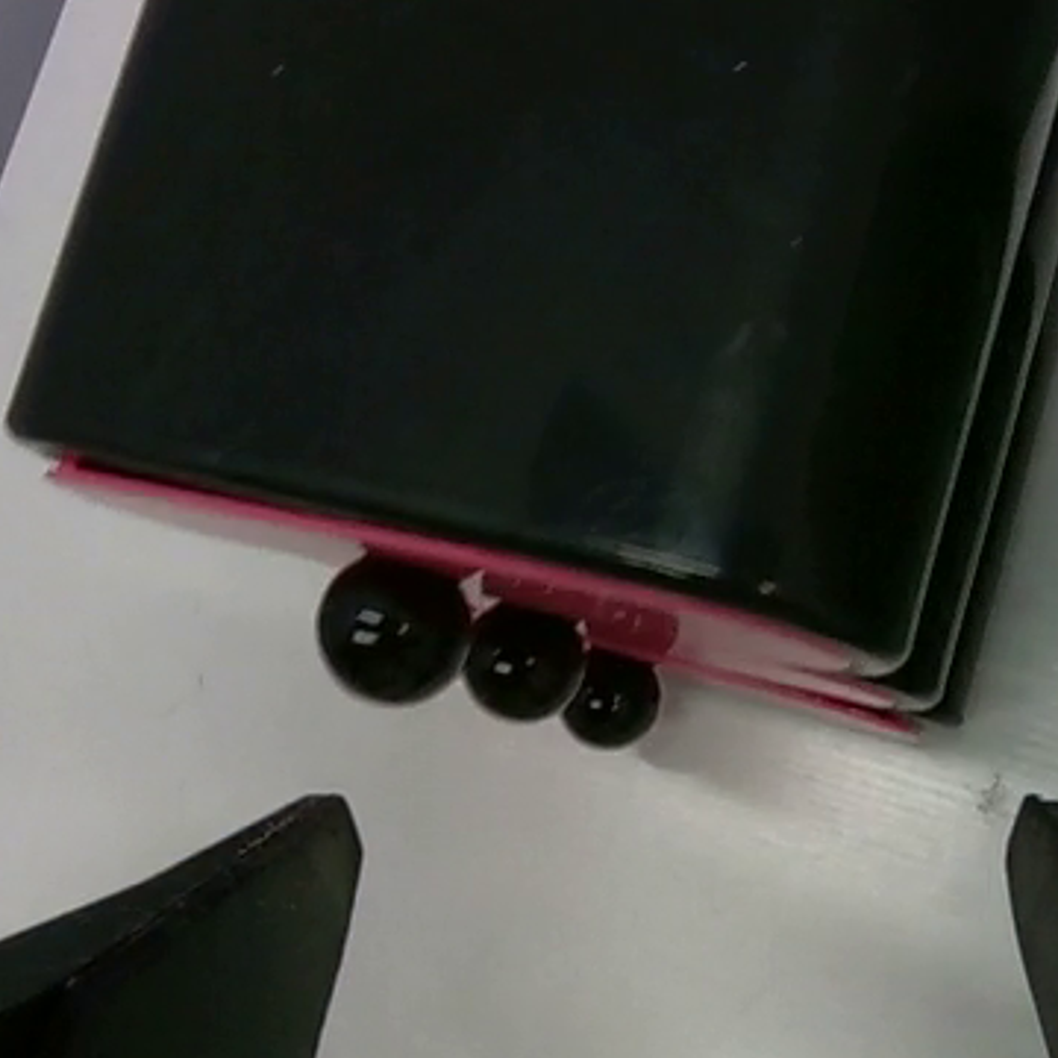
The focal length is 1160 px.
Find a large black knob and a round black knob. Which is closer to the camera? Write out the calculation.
Large black knob: at (609, 712), depth ≈ 32.9 cm
Round black knob: at (395, 618), depth ≈ 22.0 cm
Compare the depths: 22.0 < 32.9
Closer to the camera: round black knob
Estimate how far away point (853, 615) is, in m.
0.19
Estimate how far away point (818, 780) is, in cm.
35.1
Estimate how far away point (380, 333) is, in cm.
20.1
